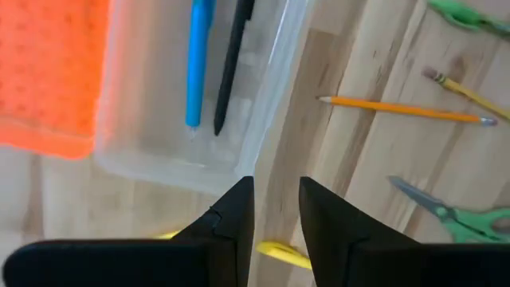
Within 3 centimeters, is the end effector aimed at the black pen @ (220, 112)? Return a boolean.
false
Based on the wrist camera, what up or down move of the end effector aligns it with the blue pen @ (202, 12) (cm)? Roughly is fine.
8 up
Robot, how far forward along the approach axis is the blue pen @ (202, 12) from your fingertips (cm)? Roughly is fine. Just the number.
13
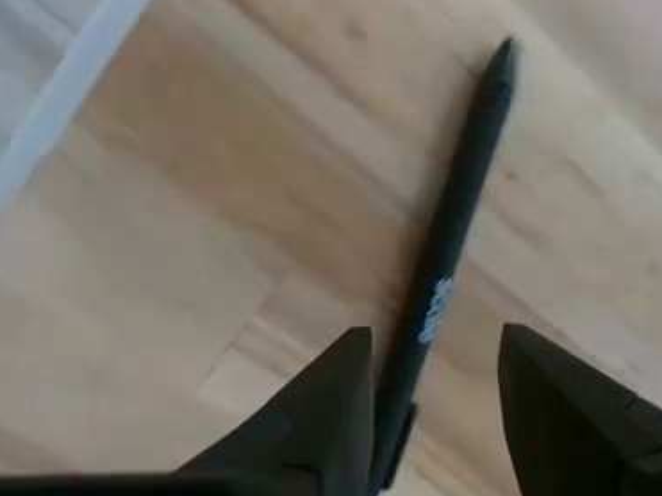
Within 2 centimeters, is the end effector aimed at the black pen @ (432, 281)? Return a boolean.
true
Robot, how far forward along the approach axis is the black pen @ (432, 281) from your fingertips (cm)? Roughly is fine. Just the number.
5
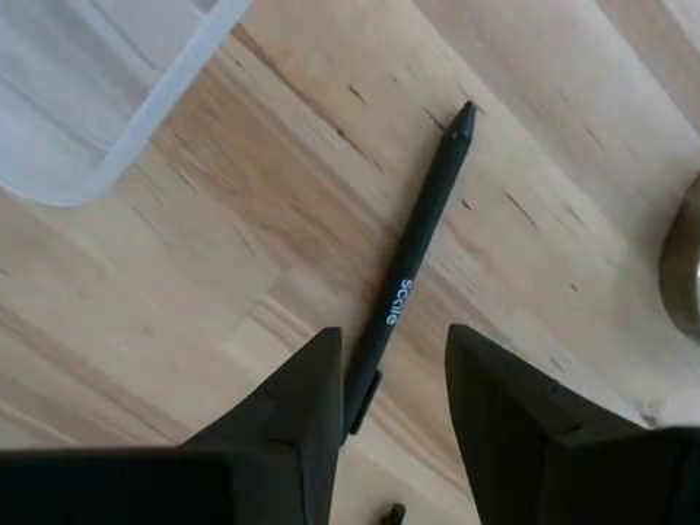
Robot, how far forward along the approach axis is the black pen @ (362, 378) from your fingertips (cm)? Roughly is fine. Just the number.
6
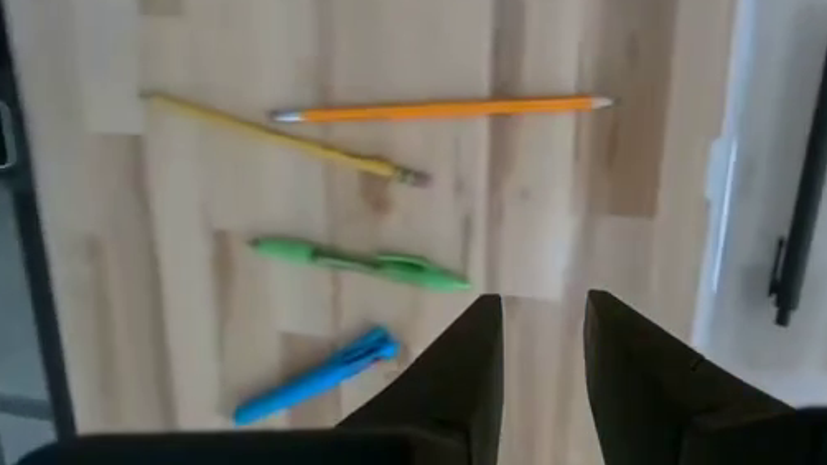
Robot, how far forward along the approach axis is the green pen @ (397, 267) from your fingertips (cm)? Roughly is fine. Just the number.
18
